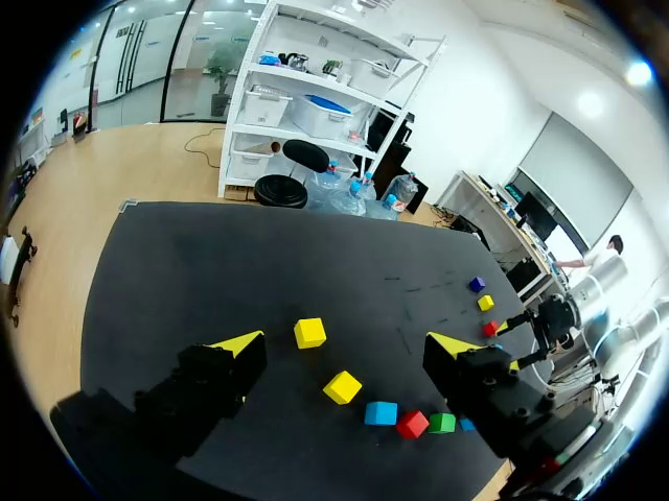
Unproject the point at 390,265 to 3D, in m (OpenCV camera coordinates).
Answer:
(0.096, 0.021, 0.452)

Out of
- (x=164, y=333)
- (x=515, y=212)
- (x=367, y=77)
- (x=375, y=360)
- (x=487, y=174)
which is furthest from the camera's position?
(x=487, y=174)

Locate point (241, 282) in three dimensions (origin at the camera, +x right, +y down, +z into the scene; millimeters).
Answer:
(-146, 39, 289)

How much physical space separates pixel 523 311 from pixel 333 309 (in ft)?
2.521

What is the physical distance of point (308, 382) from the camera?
9.31 inches

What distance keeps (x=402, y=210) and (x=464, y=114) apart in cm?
146.1

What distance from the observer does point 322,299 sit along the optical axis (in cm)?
33.0

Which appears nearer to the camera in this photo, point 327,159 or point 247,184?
point 327,159

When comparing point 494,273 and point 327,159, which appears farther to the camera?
point 327,159

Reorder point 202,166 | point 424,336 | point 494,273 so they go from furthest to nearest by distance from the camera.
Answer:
point 202,166, point 494,273, point 424,336

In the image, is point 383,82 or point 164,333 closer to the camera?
point 164,333

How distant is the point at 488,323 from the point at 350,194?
1083 millimetres

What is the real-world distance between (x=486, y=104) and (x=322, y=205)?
8.116ft

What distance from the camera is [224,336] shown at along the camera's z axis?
0.749 feet

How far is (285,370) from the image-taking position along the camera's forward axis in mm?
236

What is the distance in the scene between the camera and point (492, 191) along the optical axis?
2346 millimetres

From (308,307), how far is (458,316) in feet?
1.111

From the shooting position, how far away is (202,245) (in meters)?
0.294

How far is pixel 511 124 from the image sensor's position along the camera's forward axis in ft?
6.618

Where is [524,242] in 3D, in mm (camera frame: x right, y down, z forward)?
(2030, -144, 1873)

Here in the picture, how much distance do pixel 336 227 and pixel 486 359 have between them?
421 mm

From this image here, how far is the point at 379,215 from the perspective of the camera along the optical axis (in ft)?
4.651

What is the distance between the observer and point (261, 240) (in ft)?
1.165
